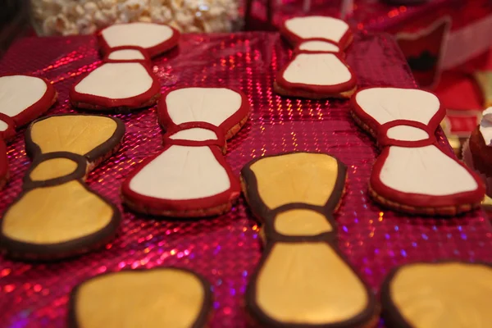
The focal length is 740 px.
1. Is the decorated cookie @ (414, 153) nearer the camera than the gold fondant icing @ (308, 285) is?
No.
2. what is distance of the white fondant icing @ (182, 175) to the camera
354 millimetres.
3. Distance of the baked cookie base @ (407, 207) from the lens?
343 millimetres.
